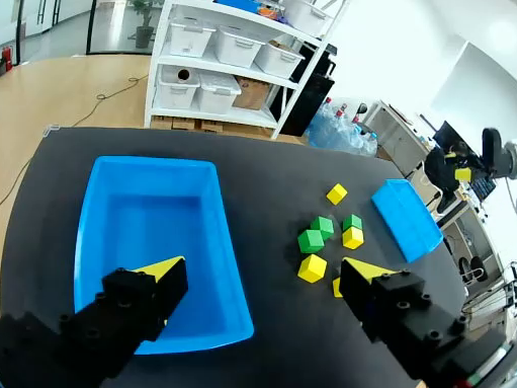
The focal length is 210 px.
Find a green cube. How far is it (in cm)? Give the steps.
Pixel: (310, 241)
Edge pixels: (298, 244), (322, 238)
Apparent size = √((322 − 298)² + (244 − 238)²) = 25 px
Actual size ≈ 4.1 cm
Depth = focal length × actual size ÷ apparent size = 210 × 4.1 ÷ 25 = 34.4 cm
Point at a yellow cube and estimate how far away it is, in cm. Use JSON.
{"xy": [312, 266], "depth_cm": 29.5}
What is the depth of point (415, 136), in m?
1.899
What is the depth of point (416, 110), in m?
2.561
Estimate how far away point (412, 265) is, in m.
0.428
